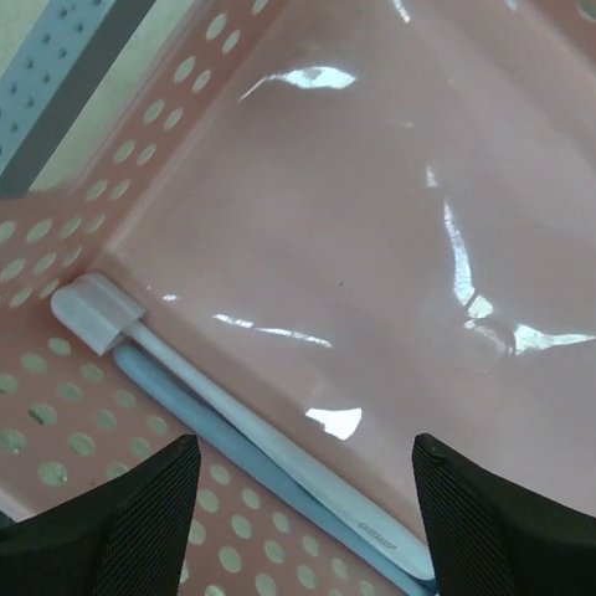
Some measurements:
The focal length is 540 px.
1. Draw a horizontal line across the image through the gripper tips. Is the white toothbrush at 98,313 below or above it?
The white toothbrush at 98,313 appears above the gripper tips in the image.
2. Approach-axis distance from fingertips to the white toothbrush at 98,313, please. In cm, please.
That'd be 5.4 centimetres.
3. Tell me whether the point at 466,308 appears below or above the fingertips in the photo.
The point at 466,308 appears above the fingertips in the photo.
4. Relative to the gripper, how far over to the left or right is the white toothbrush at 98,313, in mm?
About 72 millimetres to the left, I think.
